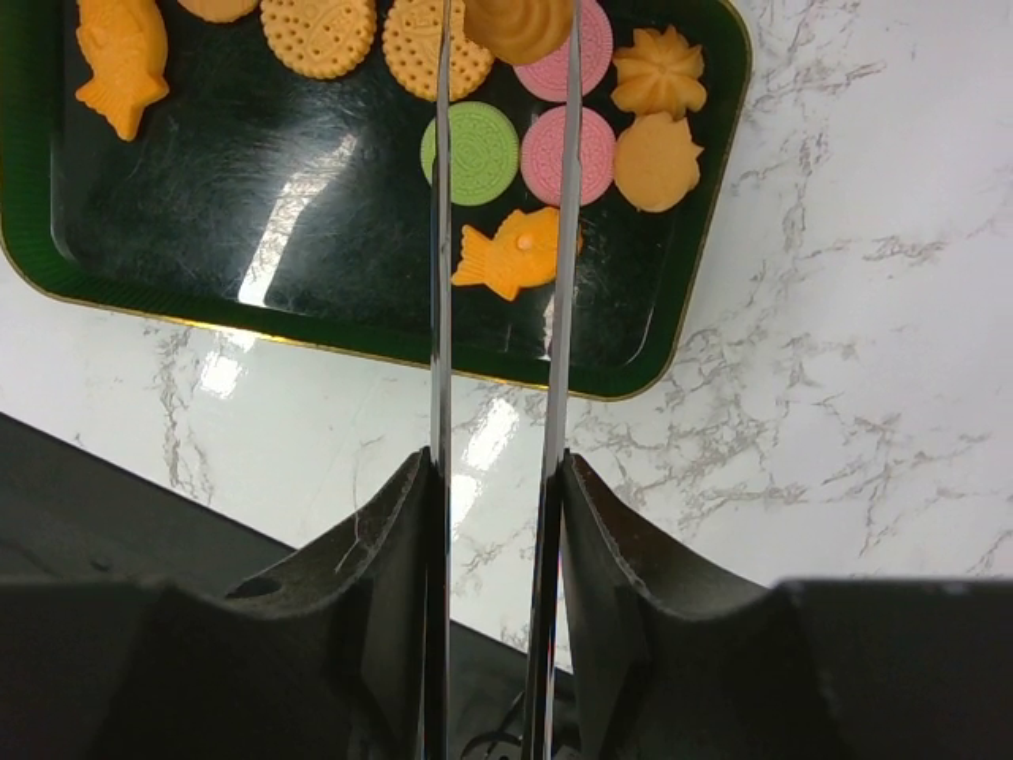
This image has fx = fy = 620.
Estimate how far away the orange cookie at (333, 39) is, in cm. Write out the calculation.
True size ≈ 4.5 cm
Edges: (268, 39), (372, 39)
Size in the image = 372 − 268 = 104 px
Depth = focal length × true size ÷ size in the image = 620 × 4.5 ÷ 104 = 26.8 cm
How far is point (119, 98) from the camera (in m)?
0.267
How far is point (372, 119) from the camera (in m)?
0.281
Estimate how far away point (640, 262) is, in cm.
30.1
